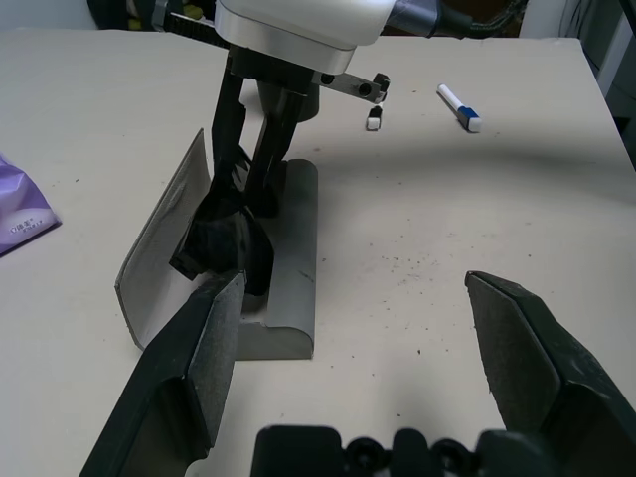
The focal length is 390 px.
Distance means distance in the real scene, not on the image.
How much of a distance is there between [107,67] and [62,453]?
62.3 cm

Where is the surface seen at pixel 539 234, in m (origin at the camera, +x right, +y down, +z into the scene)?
(0.136, -0.005, 0.241)

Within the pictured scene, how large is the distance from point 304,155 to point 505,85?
258mm

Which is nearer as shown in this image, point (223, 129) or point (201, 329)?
point (201, 329)

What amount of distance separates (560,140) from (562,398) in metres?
0.324

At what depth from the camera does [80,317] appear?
21.5cm

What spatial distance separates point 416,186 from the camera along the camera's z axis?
0.291 m

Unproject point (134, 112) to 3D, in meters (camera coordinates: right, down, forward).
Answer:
(-0.217, -0.151, 0.448)

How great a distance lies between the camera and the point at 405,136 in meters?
0.354

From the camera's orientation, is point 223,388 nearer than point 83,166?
Yes

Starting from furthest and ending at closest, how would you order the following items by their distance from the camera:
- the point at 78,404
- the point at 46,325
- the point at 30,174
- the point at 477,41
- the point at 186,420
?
1. the point at 477,41
2. the point at 30,174
3. the point at 46,325
4. the point at 78,404
5. the point at 186,420

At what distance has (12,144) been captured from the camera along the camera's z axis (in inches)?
15.86

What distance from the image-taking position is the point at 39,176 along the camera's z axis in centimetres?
34.5

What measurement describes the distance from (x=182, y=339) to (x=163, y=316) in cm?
13.3

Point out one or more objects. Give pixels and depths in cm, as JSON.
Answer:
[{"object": "blue-white pen", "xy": [458, 106], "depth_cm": 37.9}]

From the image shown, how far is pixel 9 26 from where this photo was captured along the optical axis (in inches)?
50.70

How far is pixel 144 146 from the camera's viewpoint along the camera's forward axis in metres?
0.376

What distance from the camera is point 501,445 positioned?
0.185 ft
